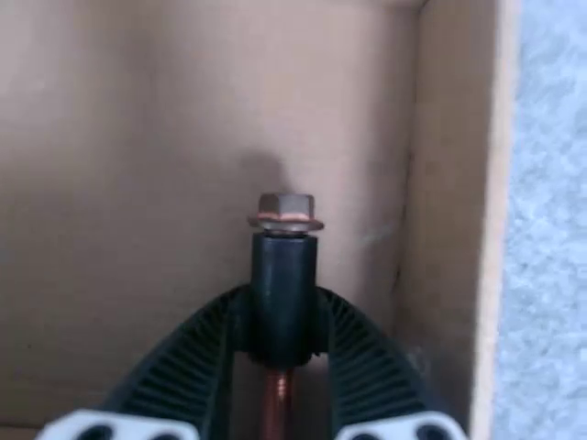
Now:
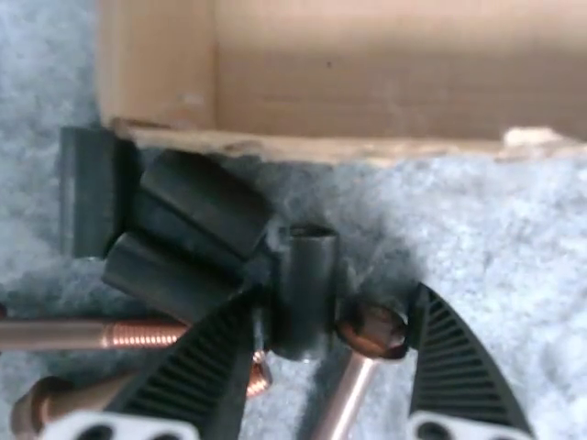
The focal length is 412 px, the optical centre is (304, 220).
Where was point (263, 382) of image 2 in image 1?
out of view
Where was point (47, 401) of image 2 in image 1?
out of view
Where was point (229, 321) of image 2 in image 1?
on the gripper
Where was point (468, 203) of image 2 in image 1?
out of view
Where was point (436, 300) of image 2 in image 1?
on the gripper
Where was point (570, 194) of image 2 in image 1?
out of view
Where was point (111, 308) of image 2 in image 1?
out of view
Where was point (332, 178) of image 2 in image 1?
out of view
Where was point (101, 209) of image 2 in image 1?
out of view
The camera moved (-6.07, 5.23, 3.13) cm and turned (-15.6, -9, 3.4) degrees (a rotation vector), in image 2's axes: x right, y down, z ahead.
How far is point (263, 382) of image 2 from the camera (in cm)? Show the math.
Same point in image 1: out of view, so can't triangulate
Estimated depth ~ 12.2 cm
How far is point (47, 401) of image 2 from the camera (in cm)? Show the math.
Same point in image 1: out of view, so can't triangulate
Estimated depth ~ 12.0 cm
